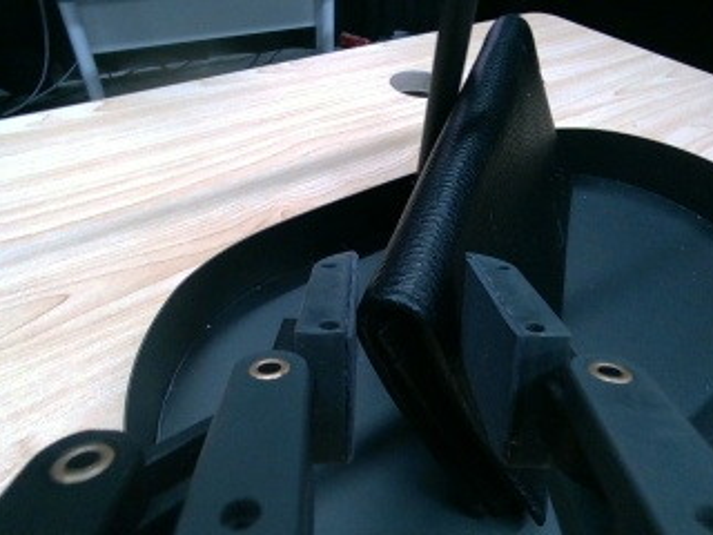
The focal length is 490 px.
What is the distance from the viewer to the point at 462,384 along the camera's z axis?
0.10 m

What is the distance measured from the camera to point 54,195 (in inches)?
9.94

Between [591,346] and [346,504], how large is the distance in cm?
11.9

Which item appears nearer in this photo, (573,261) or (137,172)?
(573,261)

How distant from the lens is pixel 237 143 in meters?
0.30

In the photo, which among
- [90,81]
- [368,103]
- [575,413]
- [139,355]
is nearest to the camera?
[575,413]

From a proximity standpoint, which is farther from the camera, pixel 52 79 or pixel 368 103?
pixel 52 79

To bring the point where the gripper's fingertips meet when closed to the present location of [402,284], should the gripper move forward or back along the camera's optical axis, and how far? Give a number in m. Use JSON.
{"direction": "back", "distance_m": 0.022}

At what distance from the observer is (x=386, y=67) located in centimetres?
39.7

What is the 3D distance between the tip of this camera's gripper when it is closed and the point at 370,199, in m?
0.11

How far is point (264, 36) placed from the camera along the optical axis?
73.84 inches

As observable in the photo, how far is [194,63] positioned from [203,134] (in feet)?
5.81

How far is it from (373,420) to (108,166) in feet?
0.69

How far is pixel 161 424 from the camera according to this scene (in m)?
0.16

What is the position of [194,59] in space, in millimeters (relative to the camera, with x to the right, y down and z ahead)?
(-613, -791, 1837)

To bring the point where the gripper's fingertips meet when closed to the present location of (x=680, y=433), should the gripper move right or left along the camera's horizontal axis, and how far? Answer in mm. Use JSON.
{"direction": "right", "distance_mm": 27}

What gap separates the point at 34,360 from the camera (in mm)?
181

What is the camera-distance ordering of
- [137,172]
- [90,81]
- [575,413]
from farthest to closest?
[90,81] > [137,172] > [575,413]

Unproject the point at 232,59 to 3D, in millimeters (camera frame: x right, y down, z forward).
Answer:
(-486, -818, 1899)

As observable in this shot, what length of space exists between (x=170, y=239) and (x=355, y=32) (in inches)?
84.18

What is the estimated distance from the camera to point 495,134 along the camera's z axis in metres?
0.17

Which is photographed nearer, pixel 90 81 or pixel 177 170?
pixel 177 170

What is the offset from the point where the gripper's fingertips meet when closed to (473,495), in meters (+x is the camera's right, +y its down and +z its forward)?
(0.021, 0.056, 0.020)

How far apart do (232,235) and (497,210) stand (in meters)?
0.13

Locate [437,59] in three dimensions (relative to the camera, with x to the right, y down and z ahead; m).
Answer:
(0.030, -0.078, 0.179)

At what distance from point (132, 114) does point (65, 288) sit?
6.19 inches

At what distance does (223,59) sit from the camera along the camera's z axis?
6.187ft
